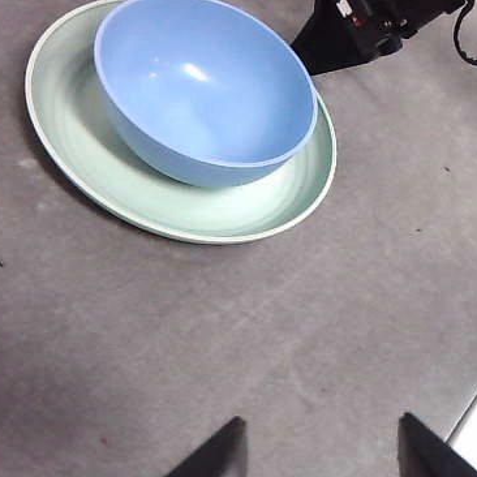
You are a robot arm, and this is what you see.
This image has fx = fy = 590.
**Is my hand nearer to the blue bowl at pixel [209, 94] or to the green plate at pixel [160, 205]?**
the green plate

